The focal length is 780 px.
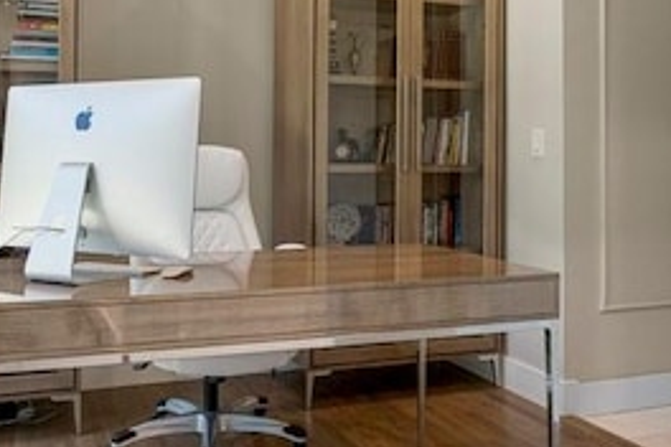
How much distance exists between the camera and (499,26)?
3402 millimetres

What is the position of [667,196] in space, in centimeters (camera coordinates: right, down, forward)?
(137, -12, 331)

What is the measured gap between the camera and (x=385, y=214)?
3.43m

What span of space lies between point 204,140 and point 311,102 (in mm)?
583

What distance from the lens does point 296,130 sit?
3320 mm

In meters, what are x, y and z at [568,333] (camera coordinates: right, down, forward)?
(0.91, 0.43, 3.19)

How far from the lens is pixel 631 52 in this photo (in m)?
3.18

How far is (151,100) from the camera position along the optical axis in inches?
68.8

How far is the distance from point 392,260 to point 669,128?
170 centimetres

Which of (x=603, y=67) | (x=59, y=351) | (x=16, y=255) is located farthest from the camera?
(x=603, y=67)

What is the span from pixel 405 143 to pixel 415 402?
1083mm

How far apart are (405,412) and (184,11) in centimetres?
195

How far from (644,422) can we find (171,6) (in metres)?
2.58

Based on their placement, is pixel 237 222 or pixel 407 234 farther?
pixel 407 234

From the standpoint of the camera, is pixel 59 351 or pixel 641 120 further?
pixel 641 120

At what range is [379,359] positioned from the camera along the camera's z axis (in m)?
3.31

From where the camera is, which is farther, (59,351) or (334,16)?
(334,16)

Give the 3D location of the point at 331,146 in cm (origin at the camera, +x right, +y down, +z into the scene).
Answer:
(-2, -34, 331)

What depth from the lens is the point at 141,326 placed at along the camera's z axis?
1641mm

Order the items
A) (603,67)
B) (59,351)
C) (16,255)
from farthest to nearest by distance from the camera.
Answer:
1. (603,67)
2. (16,255)
3. (59,351)

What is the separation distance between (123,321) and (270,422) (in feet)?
3.71

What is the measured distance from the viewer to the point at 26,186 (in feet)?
6.32

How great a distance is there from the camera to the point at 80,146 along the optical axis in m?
1.83
